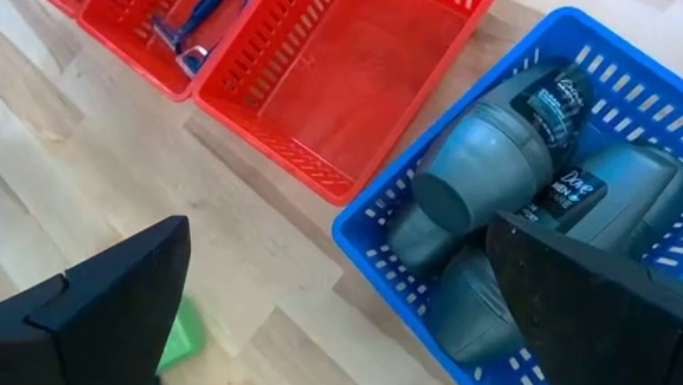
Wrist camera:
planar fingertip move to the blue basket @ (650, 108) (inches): right: 5.7 and up: 0.3
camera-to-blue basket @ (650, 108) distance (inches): 7.9
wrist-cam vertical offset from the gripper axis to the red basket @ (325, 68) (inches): up: 0.4
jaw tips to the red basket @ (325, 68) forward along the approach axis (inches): 8.0
